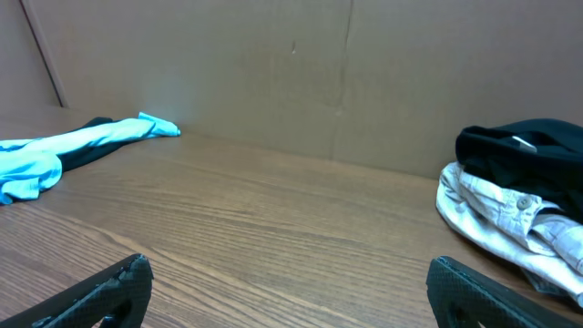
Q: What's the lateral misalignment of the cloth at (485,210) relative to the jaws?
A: Best guess: 25.5 cm right.
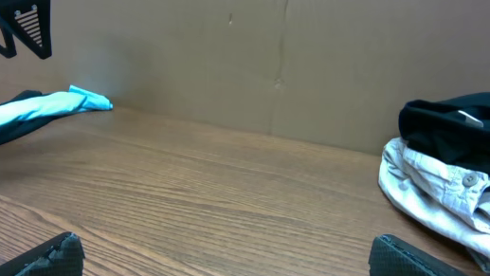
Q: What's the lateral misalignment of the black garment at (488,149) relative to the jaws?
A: Best guess: 28.7 cm right.
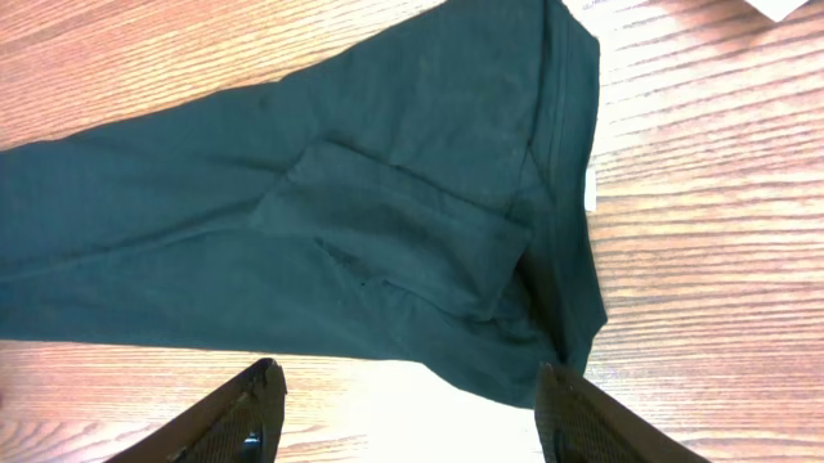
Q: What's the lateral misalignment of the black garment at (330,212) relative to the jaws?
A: Best guess: 5.6 cm left.
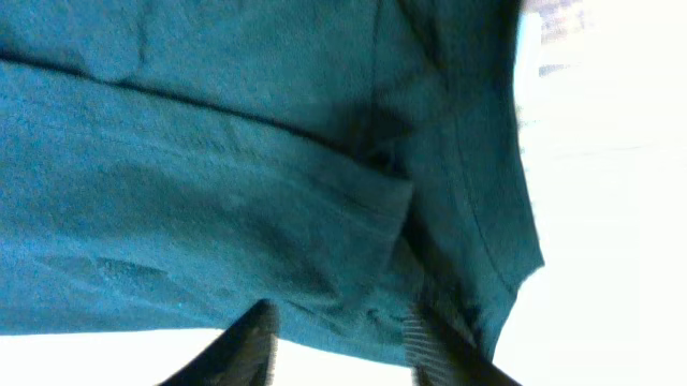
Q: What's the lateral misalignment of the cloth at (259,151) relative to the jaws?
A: Best guess: 2.6 cm left.
